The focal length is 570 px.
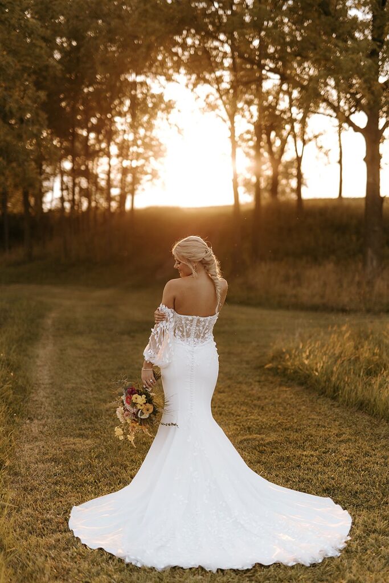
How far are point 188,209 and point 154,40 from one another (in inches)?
942

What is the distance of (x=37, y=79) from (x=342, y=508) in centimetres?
3044

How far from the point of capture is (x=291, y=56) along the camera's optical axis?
2153 cm

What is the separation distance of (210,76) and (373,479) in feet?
76.1

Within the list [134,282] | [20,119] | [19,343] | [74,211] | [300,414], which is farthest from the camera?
[74,211]

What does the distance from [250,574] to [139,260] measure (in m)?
31.5

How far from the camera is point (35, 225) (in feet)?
166

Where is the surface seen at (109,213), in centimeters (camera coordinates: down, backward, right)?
(-474, -3488, -520)

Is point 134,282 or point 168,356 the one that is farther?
point 134,282

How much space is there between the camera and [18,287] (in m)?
29.1

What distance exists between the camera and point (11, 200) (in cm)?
4931

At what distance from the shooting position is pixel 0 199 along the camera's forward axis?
143 feet

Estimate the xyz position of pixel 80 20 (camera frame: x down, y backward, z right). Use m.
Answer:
(-11.66, -24.66, -4.91)

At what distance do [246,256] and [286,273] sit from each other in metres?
5.09

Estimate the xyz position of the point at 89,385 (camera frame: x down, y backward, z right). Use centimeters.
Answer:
(183, -1120, -205)

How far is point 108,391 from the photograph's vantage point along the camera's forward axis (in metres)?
10.7

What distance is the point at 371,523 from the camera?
5.48m

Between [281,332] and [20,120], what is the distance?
11.5m

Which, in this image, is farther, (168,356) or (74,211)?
(74,211)

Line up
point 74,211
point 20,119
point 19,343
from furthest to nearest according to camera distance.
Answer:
point 74,211
point 20,119
point 19,343

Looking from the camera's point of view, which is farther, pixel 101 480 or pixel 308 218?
pixel 308 218

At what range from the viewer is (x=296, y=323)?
56.0ft

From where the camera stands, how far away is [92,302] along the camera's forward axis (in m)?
23.7
